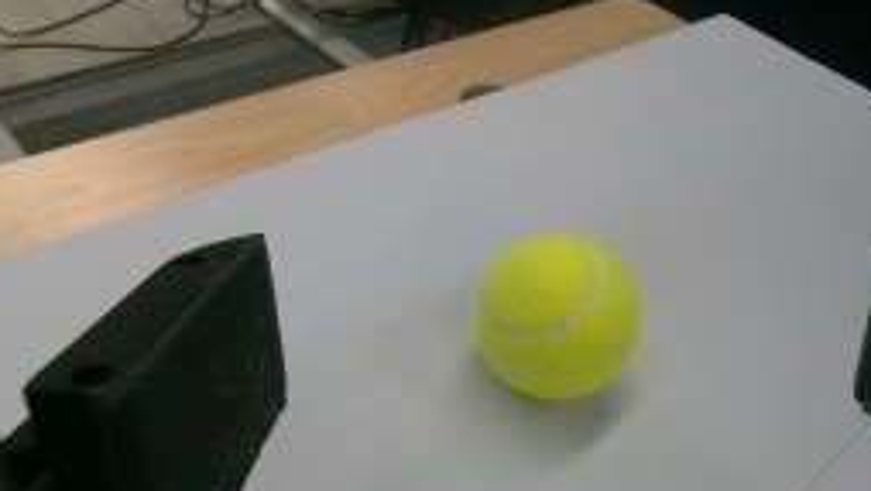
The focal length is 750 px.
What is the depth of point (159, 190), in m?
0.406
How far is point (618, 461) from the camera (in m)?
0.296
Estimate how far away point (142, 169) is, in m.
0.416
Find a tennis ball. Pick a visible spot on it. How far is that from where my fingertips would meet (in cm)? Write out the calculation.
Where the fingertips would meet: pixel (557, 311), depth ≈ 10.8 cm
Tennis ball: pixel (557, 307), depth ≈ 26.9 cm
Forward = object depth - fingertip depth = 26.9 - 10.8 = 16.1 cm
Right of the fingertips ≈ 0.7 cm
Down from the fingertips ≈ -0.9 cm
Total distance = √(forward² + right² + down²) = √(16.1² + 0.7² + (-0.9)²) = 16.1 cm
